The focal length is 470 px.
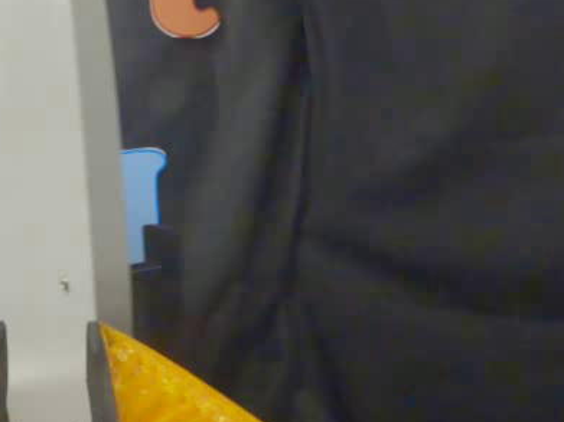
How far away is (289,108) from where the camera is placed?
1048mm

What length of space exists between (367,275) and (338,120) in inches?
14.62

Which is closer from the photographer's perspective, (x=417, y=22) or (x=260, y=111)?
(x=417, y=22)

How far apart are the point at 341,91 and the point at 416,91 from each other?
193mm

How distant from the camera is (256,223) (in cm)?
105.3

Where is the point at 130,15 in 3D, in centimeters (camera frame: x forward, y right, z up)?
(90.7, -30.3, 48.9)

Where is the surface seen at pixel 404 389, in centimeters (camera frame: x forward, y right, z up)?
(89.3, 29.5, -41.0)

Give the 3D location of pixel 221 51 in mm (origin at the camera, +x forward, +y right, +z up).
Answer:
(990, -117, 400)

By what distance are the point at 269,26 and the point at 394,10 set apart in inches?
12.12

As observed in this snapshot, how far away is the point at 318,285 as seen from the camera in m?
1.077

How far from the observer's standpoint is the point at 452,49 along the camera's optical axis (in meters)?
0.794

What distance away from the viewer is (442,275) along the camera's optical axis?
849mm

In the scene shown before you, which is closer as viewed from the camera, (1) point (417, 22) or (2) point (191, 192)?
(1) point (417, 22)

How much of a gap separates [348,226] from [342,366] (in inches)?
13.85

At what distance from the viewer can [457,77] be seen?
0.794 meters

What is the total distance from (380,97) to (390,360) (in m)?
0.592

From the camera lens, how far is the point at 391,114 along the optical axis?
35.93 inches

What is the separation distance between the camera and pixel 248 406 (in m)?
1.202

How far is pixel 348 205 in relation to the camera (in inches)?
39.67

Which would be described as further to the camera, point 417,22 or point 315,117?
point 315,117

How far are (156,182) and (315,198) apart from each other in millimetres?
357
